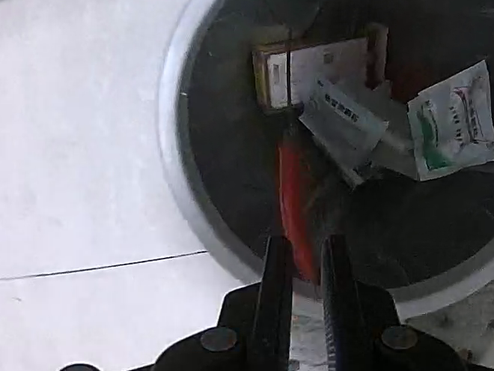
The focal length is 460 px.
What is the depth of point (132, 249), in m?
0.555
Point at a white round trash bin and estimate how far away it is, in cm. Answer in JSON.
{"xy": [180, 40], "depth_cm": 26.4}
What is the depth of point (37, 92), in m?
0.520
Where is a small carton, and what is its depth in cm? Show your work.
Pixel: (311, 67)
Edges: (254, 80), (367, 63)
Size in the image = √((367 − 254)² + (80 − 63)²) = 114 px
Actual size ≈ 10.9 cm
Depth = focal length × actual size ÷ size in the image = 460 × 10.9 ÷ 114 = 44.0 cm
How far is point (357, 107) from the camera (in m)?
0.406
